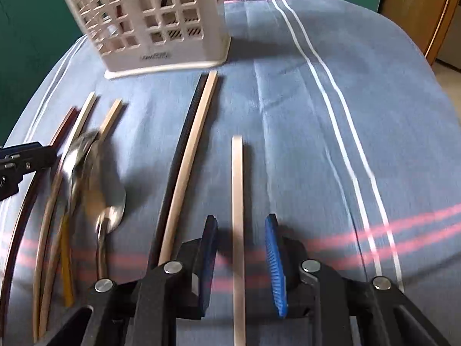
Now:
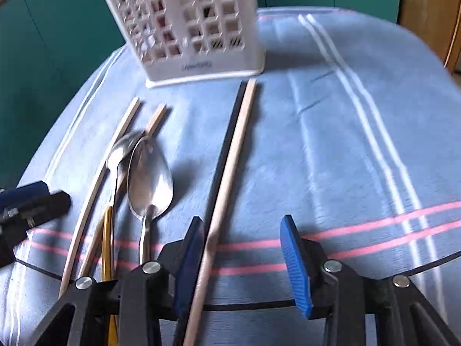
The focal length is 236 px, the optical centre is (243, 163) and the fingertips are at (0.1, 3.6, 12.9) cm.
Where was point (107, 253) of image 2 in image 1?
[66, 265]
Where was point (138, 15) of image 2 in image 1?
[96, 5]
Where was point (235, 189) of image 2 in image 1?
[189, 197]
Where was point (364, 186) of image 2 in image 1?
[329, 197]
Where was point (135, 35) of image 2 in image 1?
[92, 25]
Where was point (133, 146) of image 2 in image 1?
[87, 149]
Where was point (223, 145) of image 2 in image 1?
[178, 146]
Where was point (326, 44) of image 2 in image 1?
[298, 32]
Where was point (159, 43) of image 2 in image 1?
[116, 33]
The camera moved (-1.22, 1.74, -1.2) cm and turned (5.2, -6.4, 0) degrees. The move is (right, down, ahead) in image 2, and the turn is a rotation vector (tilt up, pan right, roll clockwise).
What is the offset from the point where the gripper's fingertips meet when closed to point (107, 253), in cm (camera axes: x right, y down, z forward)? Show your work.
Same point in image 1: (66, 265)
Lens distortion: too large to triangulate
Depth ≈ 12.4 cm
Right of the camera ≈ -8.6 cm
Down from the camera ≈ 5.7 cm
From the fingertips = (right, down, depth) − fingertips = (-8.6, 5.7, 12.4) − (0.1, 3.6, 12.9) = (-8.7, 2.1, -0.5) cm
Between the fingers? no
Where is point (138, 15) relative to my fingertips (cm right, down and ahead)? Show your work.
Same point in image 1: (96, 5)
Lens distortion: too large to triangulate
Depth ≈ 17.4 cm
Right of the camera ≈ -9.9 cm
Down from the camera ≈ -13.9 cm
From the fingertips = (right, down, depth) − fingertips = (-9.9, -13.9, 17.4) − (0.1, 3.6, 12.9) = (-10.0, -17.5, 4.5) cm
Between the fingers? no
